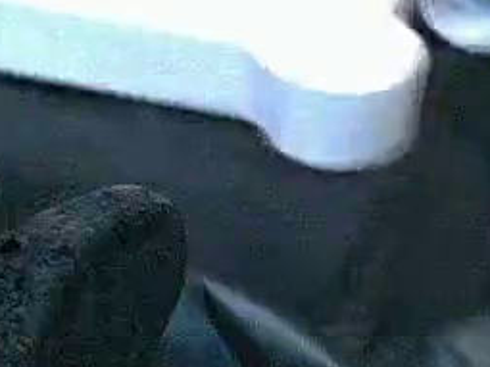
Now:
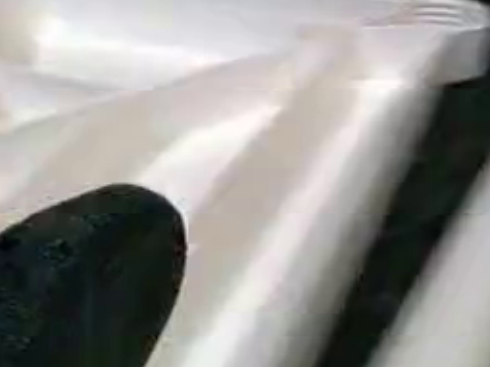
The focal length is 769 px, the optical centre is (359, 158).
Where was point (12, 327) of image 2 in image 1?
on the gripper
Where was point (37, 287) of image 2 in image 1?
on the gripper
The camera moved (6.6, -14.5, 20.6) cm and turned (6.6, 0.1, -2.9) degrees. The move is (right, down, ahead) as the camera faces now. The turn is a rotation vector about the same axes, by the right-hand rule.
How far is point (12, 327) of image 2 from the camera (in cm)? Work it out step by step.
In image 1: it moves with the camera, so can't triangulate
Estimated depth ≈ 6.8 cm
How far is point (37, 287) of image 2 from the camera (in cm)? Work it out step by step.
In image 1: it moves with the camera, so can't triangulate
Estimated depth ≈ 7.2 cm
